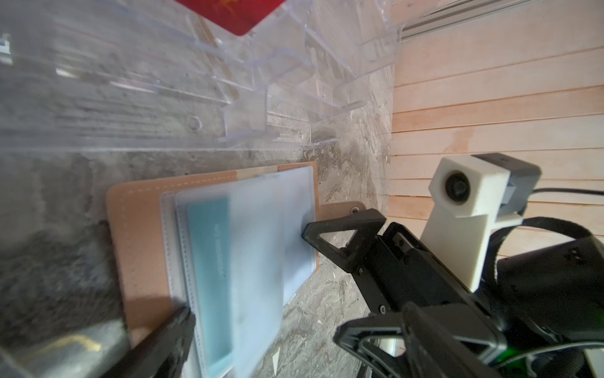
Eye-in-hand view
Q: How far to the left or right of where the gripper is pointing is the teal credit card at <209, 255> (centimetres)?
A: 4.3 left
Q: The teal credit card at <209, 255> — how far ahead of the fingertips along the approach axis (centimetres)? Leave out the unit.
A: 1.9
